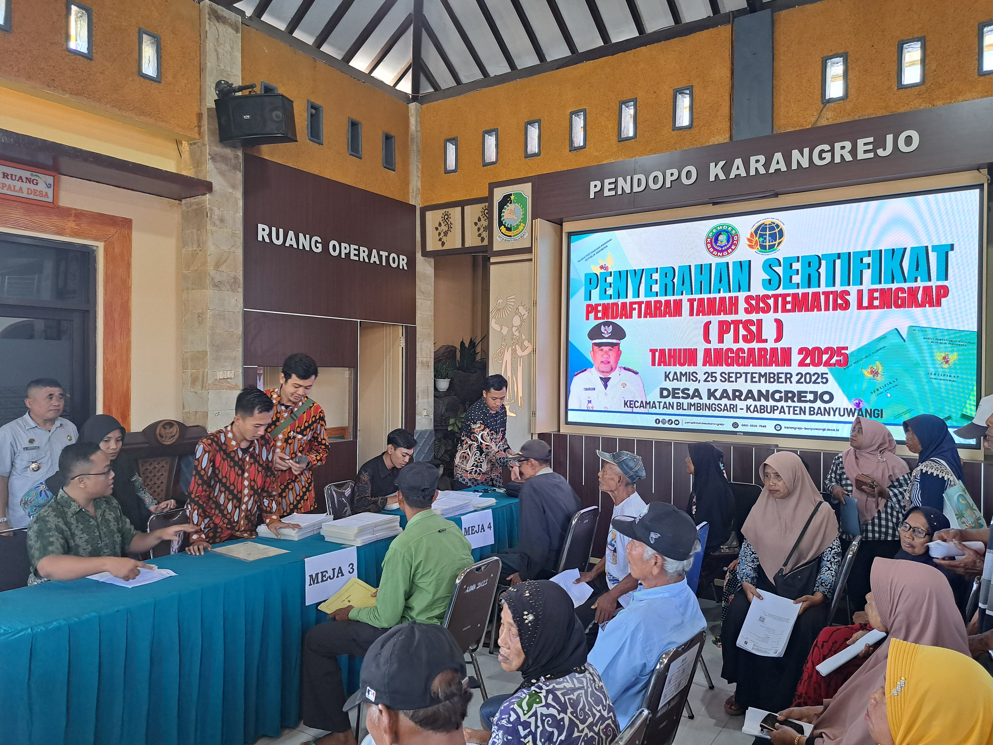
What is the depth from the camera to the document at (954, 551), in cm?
255.0
